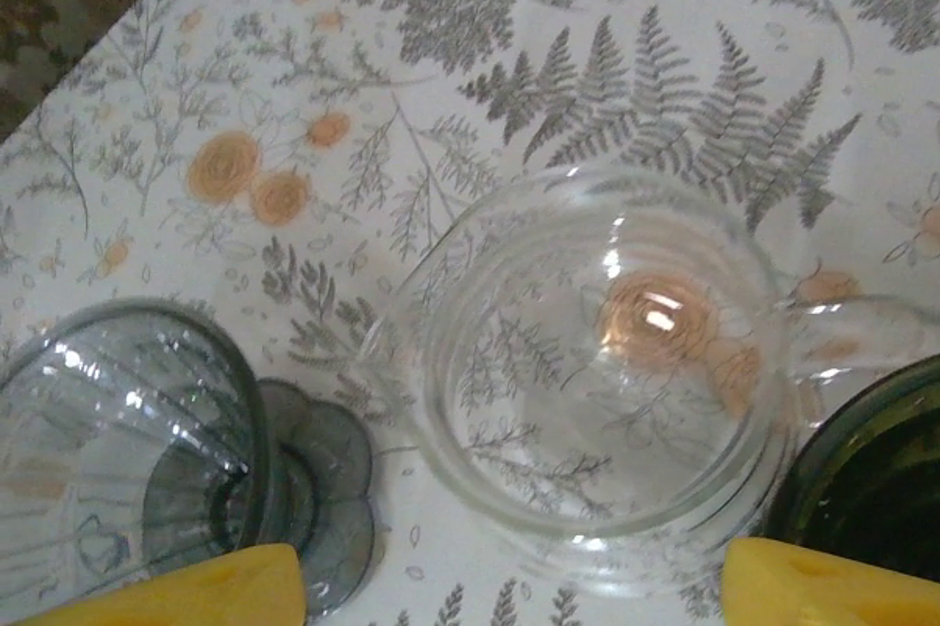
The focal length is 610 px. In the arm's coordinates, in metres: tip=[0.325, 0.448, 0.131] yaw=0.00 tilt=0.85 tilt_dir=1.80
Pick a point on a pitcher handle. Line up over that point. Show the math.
Pitcher handle: pixel (851, 339)
Going straight down, the gripper lands at: (595, 575)
Offset right in the image: about 0.089 m
Offset up in the image: about 0.069 m
Image right, in the arm's axes = (cos(yaw), sin(yaw)) = (cos(0.00), sin(0.00)) = (1.000, 0.000)
Image up, in the arm's axes = (-sin(yaw), cos(yaw)) = (0.000, 1.000)
Move = offset right * image right + offset up * image up = 0.089 * (1.000, 0.000) + 0.069 * (0.000, 1.000) = (0.089, 0.069) m
Goal = tip + move = (0.325, 0.448) + (0.089, 0.069) = (0.414, 0.517) m
Distance to move = sqrt(0.089^2 + 0.069^2) = 0.113 m
Lined up before the move (within 0.02 m)? 0.113 >= 0.02, so no
